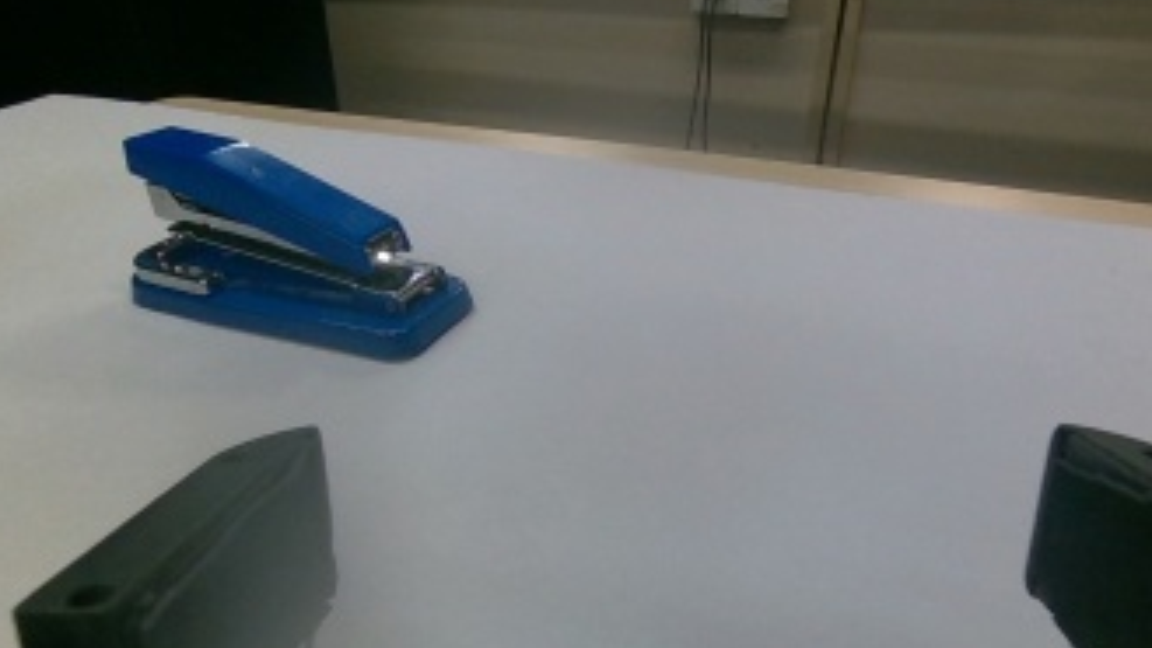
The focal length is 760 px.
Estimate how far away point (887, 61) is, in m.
1.33
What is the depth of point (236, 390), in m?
0.25
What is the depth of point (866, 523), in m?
0.20
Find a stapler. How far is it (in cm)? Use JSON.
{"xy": [281, 260], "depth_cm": 27.4}
